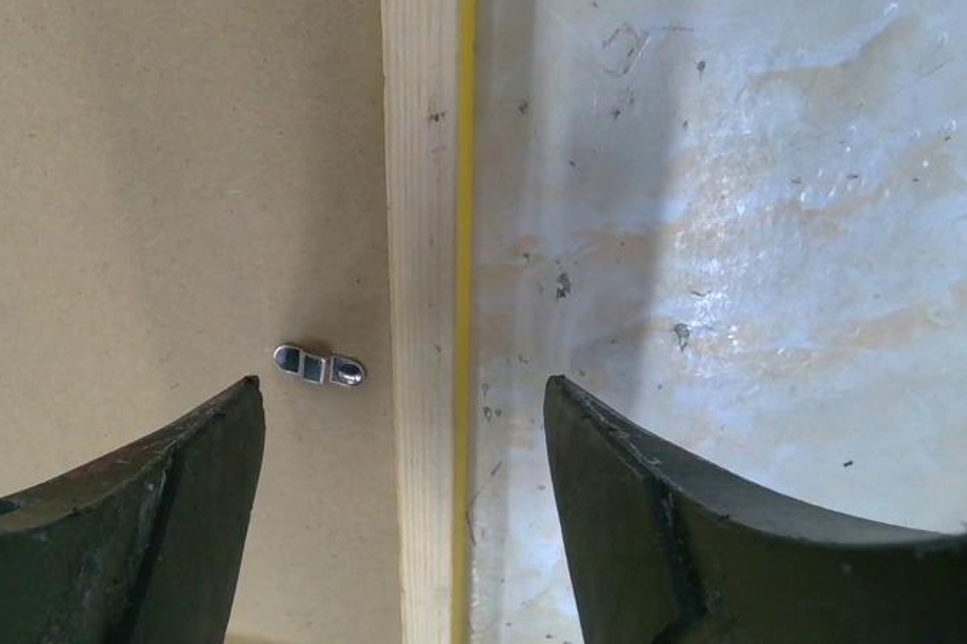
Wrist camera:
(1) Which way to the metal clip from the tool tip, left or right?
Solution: Left, I think.
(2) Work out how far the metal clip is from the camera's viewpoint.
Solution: Around 6.5 inches.
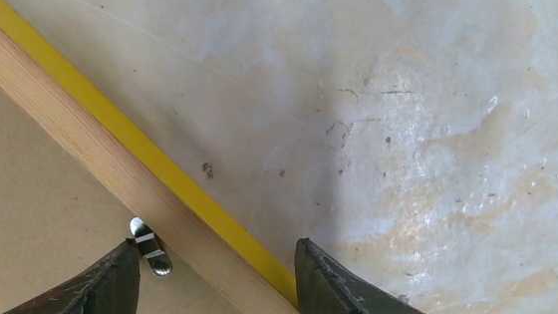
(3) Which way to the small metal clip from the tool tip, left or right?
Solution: Left, I think.
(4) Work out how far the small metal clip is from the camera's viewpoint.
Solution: Around 6.0 inches.
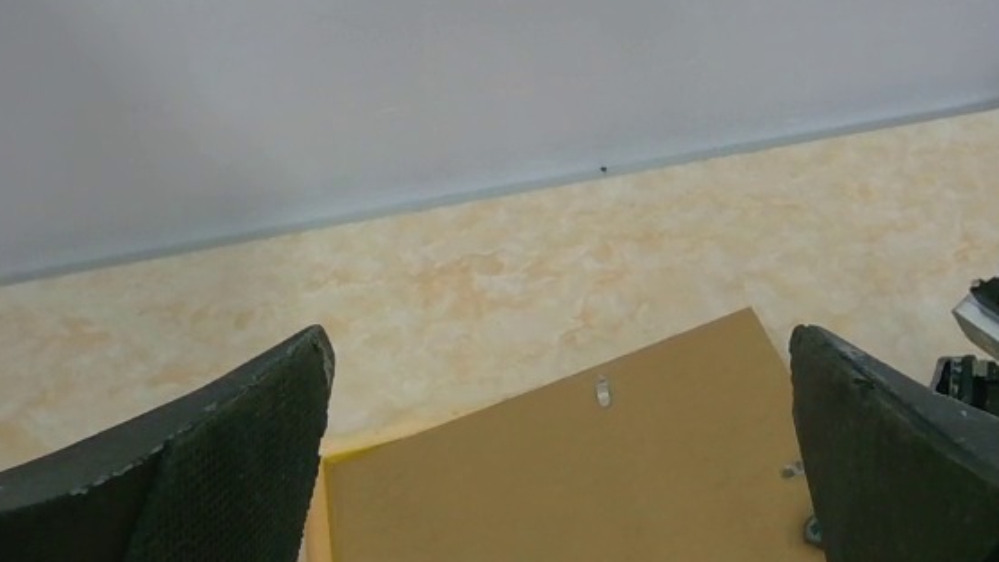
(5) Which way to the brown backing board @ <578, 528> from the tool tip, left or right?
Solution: Right, I think.
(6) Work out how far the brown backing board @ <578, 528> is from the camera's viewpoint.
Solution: Around 19.7 inches.
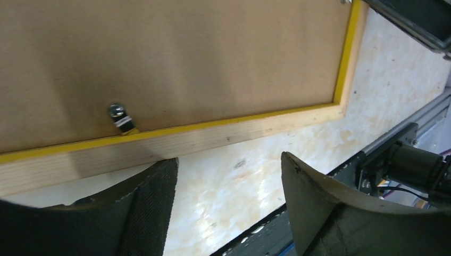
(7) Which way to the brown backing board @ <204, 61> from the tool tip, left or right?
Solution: Left, I think.
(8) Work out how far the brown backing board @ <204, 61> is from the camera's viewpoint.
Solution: Around 5.5 inches.
